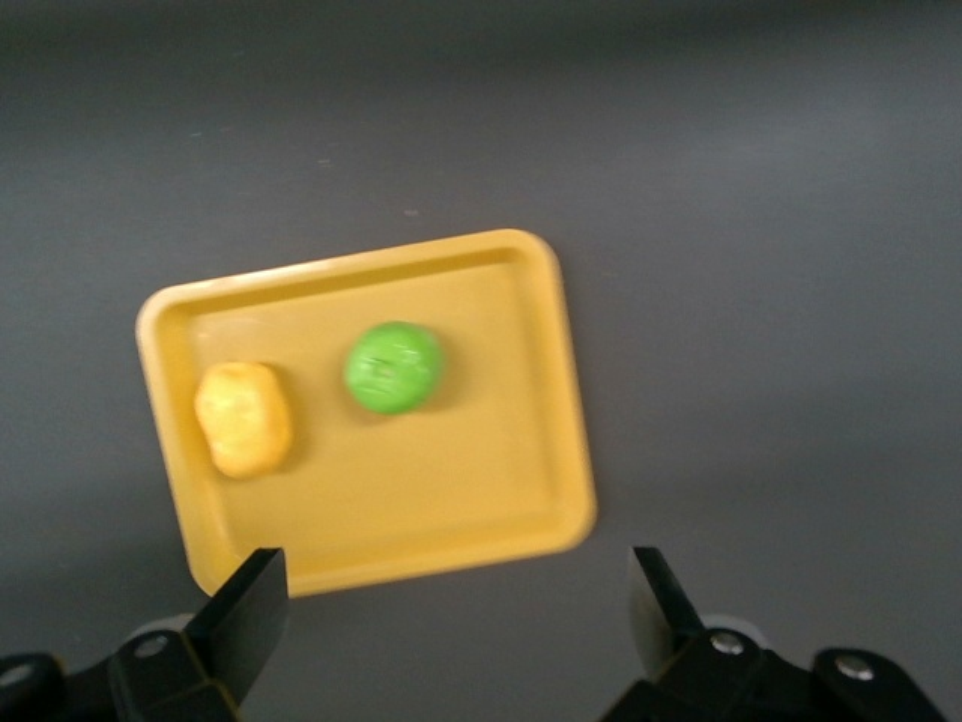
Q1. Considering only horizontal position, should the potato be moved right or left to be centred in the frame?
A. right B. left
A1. A.

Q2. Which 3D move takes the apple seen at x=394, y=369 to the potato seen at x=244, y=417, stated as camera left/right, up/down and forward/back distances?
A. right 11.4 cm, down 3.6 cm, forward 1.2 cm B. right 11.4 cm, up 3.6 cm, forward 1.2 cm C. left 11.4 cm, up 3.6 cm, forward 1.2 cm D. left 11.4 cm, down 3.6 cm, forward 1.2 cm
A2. D.

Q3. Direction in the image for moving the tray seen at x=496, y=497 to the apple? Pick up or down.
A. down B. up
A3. B.

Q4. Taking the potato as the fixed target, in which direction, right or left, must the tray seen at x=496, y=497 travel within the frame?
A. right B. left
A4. B.

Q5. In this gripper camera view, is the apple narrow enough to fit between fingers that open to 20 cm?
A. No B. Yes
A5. B.

